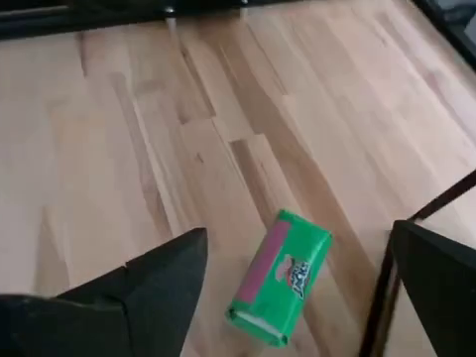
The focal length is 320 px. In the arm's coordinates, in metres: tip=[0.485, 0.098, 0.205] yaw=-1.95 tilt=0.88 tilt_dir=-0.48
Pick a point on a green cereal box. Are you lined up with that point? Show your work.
Green cereal box: pixel (279, 276)
Where the gripper would land, going straight down: (267, 291)
Gap right in the picture: about 0.007 m
Gap up in the picture: about 0.009 m
Picture right, in the arm's axes = (cos(yaw), sin(yaw)) = (cos(-1.95), sin(-1.95)) = (-0.370, -0.929)
Picture up, in the arm's axes = (-sin(yaw), cos(yaw)) = (0.929, -0.370)
Move = gap right * picture right + gap up * picture up = 0.007 * (-0.370, -0.929) + 0.009 * (0.929, -0.370) = (0.006, -0.010) m
New position = tip + move = (0.485, 0.098) + (0.006, -0.010) = (0.491, 0.088) m
Distance to move = sqrt(0.006^2 + (-0.010)^2) = 0.012 m
Lined up (within 0.02 m)? 0.012 < 0.02, so yes
